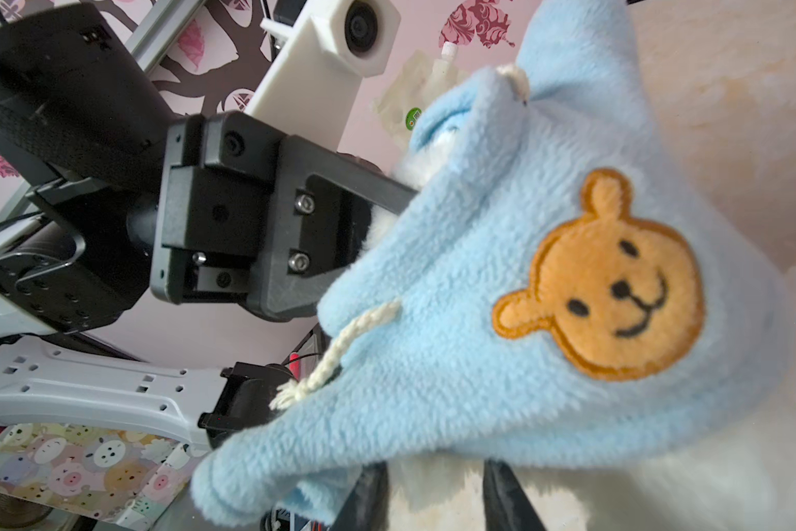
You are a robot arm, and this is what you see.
Query: Assuming x increases rightward, does the light blue fleece shirt at (586, 334) have a smaller x-coordinate than the image's centre pixel? Format: JSON
Result: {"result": "no"}
Query: If this image were split down the middle into two tiles, which tile would hold the part of the light blue fleece shirt at (586, 334), left or right? Format: JSON
Result: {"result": "right"}
